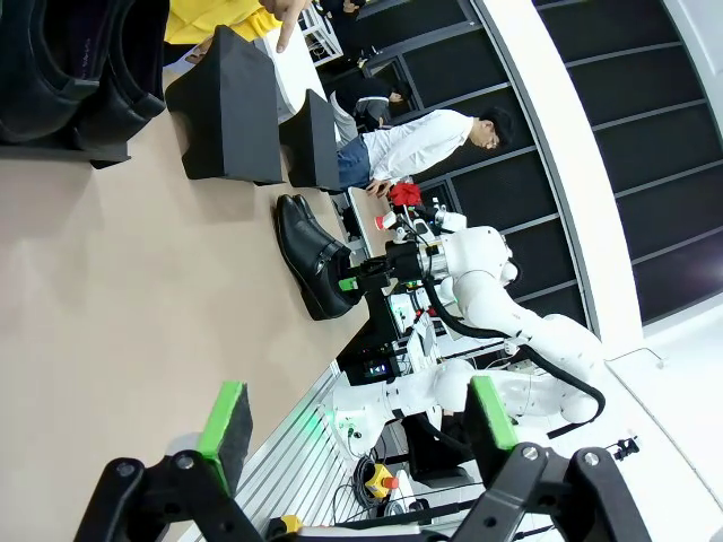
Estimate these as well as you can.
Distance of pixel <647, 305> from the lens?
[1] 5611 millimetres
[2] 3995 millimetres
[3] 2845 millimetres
[2]

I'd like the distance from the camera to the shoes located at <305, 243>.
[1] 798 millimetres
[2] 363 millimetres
[1]

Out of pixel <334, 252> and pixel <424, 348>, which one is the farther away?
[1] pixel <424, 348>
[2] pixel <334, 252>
[1]

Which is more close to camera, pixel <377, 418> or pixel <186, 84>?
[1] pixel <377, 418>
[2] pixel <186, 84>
[2]

